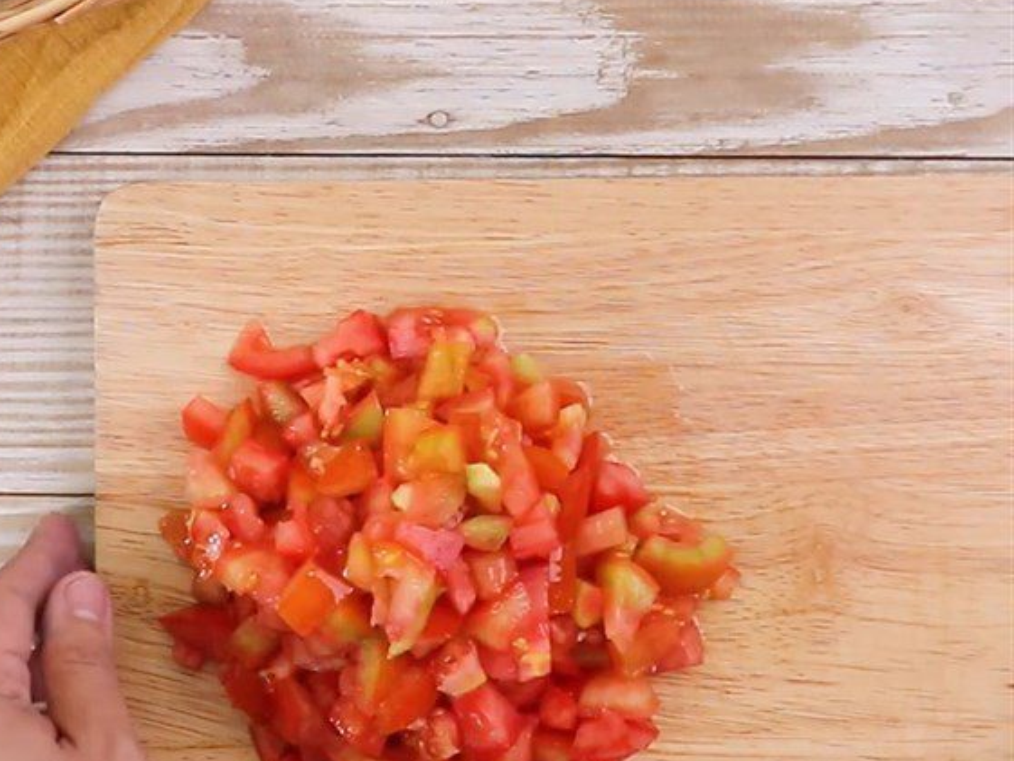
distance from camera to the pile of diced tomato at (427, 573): 68.1 cm
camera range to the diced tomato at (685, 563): 71.1 cm
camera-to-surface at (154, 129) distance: 77.9 cm
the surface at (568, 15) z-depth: 77.9 cm
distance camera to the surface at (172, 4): 76.9 cm
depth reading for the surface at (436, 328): 72.7 cm
